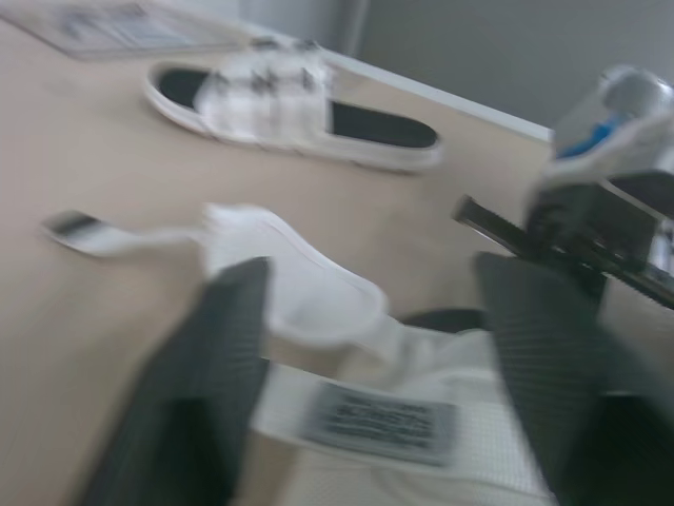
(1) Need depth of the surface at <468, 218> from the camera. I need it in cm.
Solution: 22.8 cm
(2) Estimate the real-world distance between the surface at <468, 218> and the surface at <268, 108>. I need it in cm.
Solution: 19.3 cm
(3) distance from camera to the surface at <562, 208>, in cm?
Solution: 20.4 cm
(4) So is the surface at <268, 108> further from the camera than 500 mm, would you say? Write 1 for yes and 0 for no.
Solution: 0
